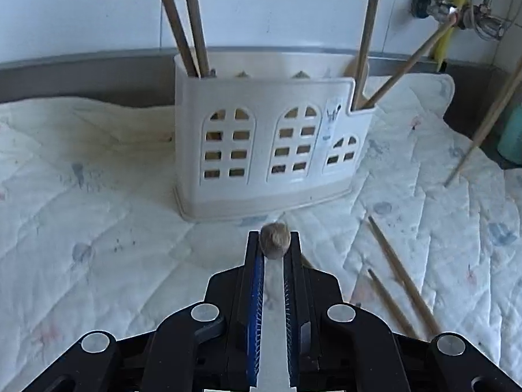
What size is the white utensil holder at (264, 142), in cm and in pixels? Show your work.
Actual span ≈ 15.6 cm
Edges: (274, 53), (274, 212)
Apparent span = 212 − 53 = 159 px
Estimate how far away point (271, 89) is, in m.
0.278
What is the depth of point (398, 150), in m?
0.501
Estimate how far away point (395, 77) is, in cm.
34.2
